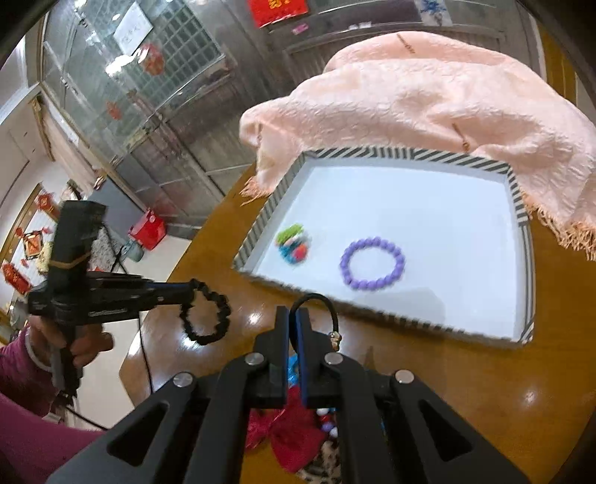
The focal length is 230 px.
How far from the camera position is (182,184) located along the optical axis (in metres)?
1.507

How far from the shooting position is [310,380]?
7.1cm

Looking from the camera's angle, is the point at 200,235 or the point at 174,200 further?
the point at 174,200

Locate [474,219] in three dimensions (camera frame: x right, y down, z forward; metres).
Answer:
(0.217, -0.040, 0.199)

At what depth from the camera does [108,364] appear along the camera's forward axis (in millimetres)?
1569

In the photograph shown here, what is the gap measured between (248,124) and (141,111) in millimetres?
1105

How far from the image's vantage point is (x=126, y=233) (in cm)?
242.8

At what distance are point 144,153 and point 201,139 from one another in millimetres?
746

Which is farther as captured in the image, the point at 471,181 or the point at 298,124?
the point at 298,124

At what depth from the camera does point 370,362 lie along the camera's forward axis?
0.183 meters

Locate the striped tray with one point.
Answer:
(518, 208)

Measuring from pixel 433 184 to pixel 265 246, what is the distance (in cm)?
24.7

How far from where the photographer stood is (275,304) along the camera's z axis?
264 millimetres

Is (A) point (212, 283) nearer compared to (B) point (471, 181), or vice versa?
(B) point (471, 181)

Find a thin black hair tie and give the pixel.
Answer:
[320,309]

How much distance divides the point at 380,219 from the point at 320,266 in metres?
0.094

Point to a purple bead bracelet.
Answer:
(373, 268)

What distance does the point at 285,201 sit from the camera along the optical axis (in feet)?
1.098

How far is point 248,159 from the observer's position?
3.291ft

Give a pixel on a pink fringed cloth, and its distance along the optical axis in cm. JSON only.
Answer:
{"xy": [428, 104], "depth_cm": 24.1}

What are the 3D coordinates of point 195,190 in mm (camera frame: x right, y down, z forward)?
(-669, -457, 1503)
